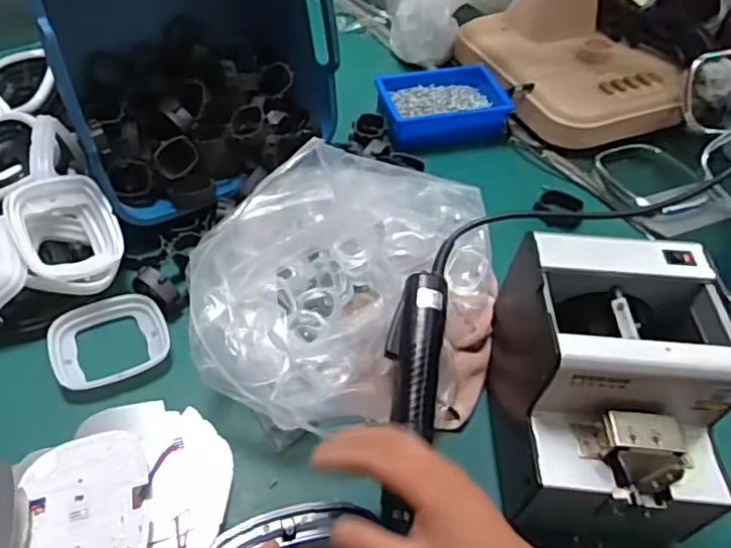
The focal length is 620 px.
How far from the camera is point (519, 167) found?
79.4 centimetres

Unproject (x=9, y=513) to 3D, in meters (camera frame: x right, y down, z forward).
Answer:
(-0.250, 0.168, 0.391)

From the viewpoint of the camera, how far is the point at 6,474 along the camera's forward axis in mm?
409

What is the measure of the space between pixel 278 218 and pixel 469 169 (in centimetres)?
30.2

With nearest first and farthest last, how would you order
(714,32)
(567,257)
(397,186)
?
(567,257) < (397,186) < (714,32)

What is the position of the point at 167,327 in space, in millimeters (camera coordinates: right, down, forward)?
(-186, 50, 550)

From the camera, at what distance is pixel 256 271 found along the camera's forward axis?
545 mm

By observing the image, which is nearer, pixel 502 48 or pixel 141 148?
pixel 141 148

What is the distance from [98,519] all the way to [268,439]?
0.484 feet

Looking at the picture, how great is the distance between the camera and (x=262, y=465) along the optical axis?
489 mm

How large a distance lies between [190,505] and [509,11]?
0.81 metres

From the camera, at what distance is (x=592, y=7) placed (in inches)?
35.24

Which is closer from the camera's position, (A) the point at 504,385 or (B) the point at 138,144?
(A) the point at 504,385

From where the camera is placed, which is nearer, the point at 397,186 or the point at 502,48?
the point at 397,186

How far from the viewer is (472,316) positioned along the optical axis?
561 mm

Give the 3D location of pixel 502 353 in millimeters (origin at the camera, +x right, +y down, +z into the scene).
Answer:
(112, 68, 549)

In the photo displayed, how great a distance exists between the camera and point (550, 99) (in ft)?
2.70

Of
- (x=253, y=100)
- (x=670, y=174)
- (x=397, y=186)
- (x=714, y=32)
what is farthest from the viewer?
(x=714, y=32)

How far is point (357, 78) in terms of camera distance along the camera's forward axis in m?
0.95

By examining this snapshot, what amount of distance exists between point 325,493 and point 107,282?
27.6 centimetres

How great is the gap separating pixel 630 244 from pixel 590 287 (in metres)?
0.04

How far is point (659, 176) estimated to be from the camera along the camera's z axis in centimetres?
78.5

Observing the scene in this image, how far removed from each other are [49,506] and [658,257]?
488mm
